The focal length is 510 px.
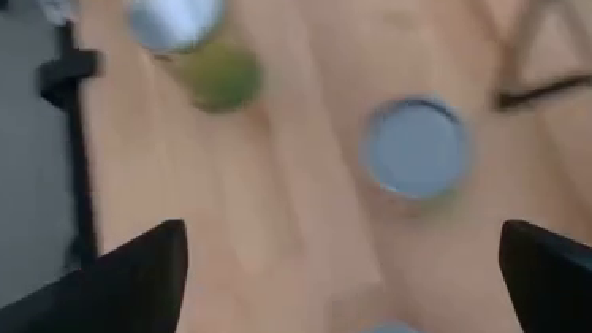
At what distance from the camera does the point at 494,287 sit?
32.2cm

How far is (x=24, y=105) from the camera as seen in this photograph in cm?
149.9

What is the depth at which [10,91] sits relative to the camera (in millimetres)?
1530

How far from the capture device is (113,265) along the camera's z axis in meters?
0.08

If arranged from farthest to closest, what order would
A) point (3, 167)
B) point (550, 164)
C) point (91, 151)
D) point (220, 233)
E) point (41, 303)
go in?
point (3, 167) > point (91, 151) > point (220, 233) > point (550, 164) > point (41, 303)

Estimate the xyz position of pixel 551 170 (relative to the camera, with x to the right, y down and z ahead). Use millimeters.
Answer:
(170, 3, 337)

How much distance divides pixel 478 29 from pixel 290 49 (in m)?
0.14

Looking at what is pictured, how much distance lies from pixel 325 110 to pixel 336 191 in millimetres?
64

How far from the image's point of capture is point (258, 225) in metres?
0.37

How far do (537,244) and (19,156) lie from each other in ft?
5.17

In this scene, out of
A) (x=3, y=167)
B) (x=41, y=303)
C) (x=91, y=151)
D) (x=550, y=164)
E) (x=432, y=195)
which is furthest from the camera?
(x=3, y=167)

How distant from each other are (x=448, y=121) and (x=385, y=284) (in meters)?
0.11

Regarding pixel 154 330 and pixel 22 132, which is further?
pixel 22 132

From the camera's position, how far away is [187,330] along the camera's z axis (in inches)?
13.97

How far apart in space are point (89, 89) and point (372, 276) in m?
0.29

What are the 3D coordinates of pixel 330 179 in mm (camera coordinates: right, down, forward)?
(25, 9, 368)

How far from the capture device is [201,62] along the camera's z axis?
33.5 centimetres

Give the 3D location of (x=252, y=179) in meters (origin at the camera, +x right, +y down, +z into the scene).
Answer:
(-0.032, 0.010, 0.381)

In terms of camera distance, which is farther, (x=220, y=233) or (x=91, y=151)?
(x=91, y=151)

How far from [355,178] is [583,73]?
176 mm

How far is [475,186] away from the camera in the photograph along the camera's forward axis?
0.34 metres

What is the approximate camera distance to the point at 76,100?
0.44m

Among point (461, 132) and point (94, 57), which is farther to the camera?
point (94, 57)
